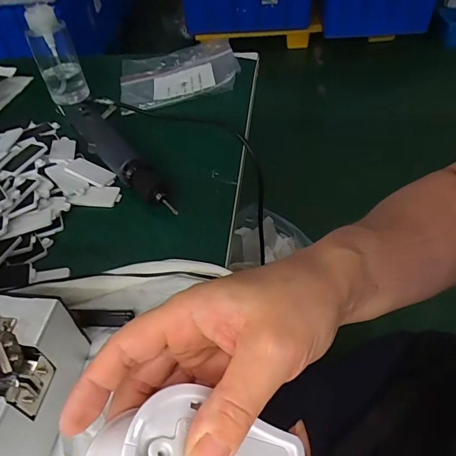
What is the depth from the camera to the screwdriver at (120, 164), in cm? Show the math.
Opposite edges: (73, 105), (174, 214)
Actual span across the line of sight ≈ 19.3 cm
Apparent span = √((174 − 73)² + (214 − 105)²) = 149 px
Focal length ≈ 400 px
Depth = focal length × actual span ÷ apparent span = 400 × 19.3 ÷ 149 = 51.8 cm
